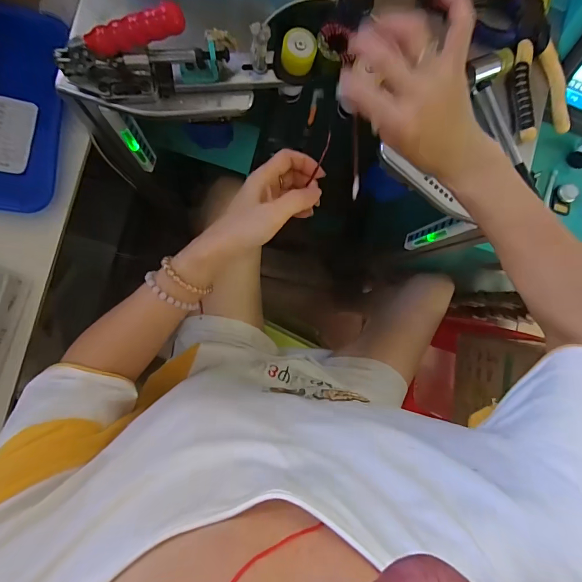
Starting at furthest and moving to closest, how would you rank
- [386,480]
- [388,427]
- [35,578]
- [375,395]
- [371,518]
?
[375,395] > [388,427] > [386,480] > [371,518] > [35,578]

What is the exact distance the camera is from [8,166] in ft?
1.487

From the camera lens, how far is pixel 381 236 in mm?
999

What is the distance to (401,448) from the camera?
0.902 ft

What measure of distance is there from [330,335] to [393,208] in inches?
17.05

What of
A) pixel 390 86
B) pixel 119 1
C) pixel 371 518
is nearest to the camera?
pixel 371 518

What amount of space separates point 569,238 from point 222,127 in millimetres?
402

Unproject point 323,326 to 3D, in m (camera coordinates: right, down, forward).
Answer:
(0.105, 0.116, 1.123)

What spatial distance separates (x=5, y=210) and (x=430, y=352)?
1245 mm

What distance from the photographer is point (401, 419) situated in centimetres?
33.2

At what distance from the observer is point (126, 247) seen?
39.26 inches

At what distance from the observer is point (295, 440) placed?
280mm

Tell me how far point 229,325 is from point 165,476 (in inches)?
14.62

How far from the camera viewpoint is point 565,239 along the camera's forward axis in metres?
0.314

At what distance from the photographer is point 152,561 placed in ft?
0.553

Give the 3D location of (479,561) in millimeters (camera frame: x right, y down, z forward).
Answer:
(101, 146, 186)

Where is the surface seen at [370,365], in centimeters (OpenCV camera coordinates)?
(14.8, 13.8, 64.7)

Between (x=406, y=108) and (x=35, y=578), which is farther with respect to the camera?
(x=406, y=108)

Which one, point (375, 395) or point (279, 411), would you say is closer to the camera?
point (279, 411)

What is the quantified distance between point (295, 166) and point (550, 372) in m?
0.299

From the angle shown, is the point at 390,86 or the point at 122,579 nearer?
the point at 122,579

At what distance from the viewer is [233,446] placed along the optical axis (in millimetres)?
253

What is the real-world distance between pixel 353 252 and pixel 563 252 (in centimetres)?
74.2
